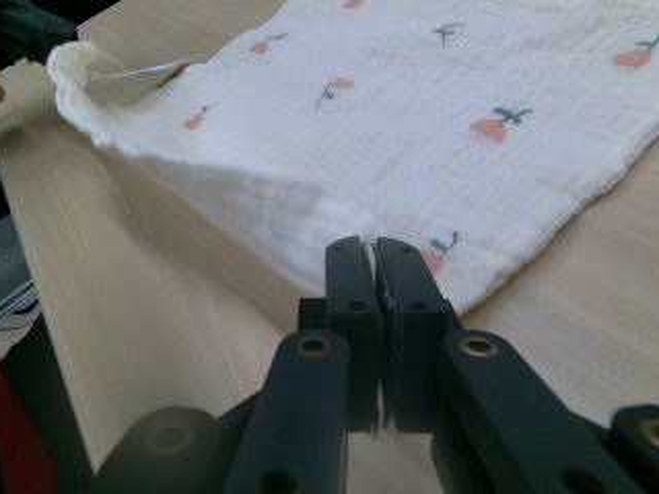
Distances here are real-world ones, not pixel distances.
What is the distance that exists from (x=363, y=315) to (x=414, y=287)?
0.014 metres

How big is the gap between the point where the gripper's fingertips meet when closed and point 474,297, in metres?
0.056

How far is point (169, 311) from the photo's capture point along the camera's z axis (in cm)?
19.0

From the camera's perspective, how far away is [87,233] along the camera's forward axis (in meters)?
0.243

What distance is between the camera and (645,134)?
17.4 centimetres

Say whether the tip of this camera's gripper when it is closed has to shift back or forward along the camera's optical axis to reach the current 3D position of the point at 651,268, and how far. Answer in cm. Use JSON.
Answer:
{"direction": "forward", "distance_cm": 3.0}

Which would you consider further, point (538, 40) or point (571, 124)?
point (538, 40)

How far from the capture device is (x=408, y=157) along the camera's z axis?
20.6 cm

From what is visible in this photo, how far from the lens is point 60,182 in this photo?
28.7cm

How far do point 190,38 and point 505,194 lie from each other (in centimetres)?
31.4

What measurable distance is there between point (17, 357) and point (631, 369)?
34.3 centimetres

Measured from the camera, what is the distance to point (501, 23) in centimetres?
25.3

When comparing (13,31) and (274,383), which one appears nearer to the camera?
(274,383)

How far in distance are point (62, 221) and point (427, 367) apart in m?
0.252

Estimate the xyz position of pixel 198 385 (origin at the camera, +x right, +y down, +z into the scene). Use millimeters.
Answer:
(-48, 51, 164)

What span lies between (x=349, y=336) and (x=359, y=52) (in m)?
0.241

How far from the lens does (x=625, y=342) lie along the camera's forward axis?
0.131 meters

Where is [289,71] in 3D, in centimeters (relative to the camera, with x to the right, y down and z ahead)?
(-2.6, -11.3, 28.7)

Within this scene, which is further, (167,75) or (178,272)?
(167,75)

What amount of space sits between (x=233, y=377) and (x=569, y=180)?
14.7 cm

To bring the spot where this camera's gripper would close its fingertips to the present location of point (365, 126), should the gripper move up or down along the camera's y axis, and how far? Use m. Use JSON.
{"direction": "up", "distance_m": 0.070}

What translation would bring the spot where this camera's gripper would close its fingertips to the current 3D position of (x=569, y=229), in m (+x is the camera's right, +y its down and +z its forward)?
(0.077, -0.015, 0.047)

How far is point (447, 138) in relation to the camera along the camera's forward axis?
20.6cm

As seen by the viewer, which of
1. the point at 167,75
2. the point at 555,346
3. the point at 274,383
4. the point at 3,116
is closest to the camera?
the point at 274,383

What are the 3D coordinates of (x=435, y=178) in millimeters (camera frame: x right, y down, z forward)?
(46, -30, 193)

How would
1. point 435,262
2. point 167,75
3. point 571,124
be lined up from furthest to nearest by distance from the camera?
point 167,75 > point 571,124 > point 435,262

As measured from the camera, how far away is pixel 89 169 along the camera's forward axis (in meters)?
0.287
